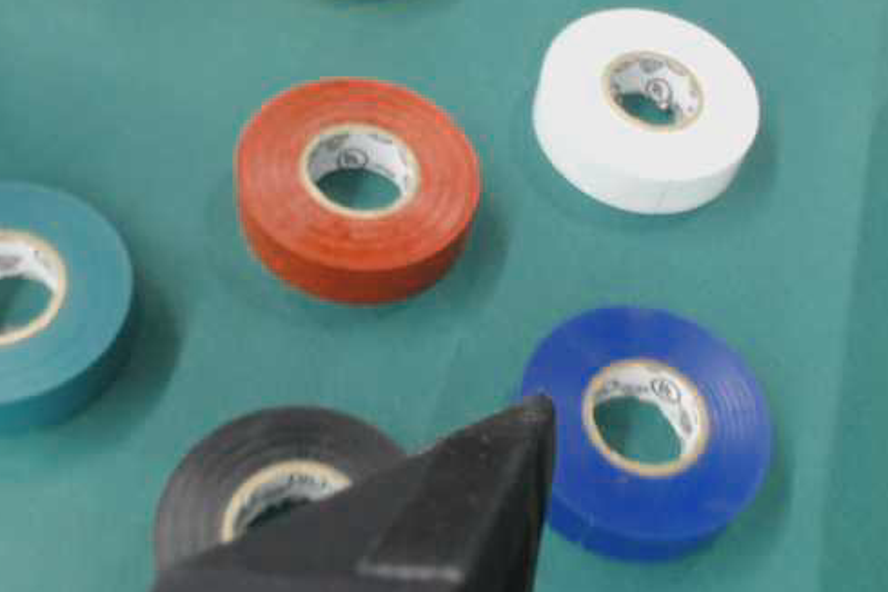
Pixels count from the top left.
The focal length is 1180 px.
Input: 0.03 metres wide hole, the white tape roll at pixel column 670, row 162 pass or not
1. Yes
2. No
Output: 2
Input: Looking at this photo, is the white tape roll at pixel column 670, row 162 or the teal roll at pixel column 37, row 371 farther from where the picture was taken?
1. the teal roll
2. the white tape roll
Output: 2
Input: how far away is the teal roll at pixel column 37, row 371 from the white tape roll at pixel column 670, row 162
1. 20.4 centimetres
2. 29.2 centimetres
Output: 1
